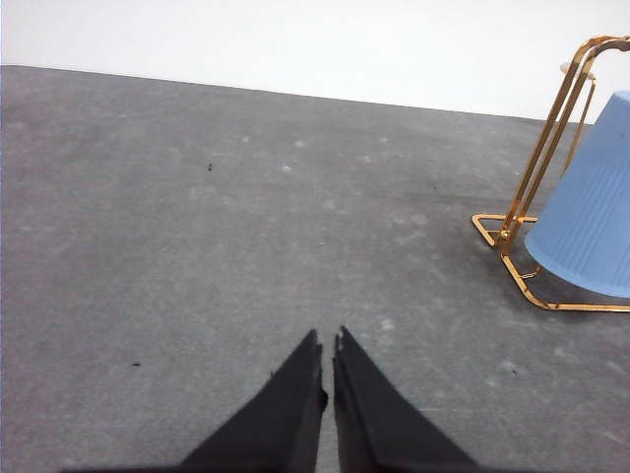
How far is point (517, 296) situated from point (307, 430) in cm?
29.3

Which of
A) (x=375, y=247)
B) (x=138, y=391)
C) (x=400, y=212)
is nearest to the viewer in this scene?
(x=138, y=391)

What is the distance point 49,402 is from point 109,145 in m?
0.316

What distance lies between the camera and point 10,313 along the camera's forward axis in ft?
0.864

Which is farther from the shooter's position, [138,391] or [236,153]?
[236,153]

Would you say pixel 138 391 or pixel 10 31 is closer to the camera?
pixel 138 391

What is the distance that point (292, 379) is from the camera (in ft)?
0.311

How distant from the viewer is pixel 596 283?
0.922 ft

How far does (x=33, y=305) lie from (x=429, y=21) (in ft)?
2.022

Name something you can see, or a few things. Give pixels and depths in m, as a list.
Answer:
- cup (591, 227): 0.275 m
- rack (522, 218): 0.361 m

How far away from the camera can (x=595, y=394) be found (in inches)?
10.60

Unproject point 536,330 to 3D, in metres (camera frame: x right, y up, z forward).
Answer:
(0.145, -0.065, 0.311)

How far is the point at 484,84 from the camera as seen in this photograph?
71.4 centimetres

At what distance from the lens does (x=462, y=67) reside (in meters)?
0.697

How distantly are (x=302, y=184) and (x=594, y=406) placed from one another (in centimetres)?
30.0

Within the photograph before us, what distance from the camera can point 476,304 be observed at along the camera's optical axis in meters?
0.326

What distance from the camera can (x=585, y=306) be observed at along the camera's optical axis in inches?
13.35

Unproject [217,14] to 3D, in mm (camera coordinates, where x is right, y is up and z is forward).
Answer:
(-156, 312, 634)
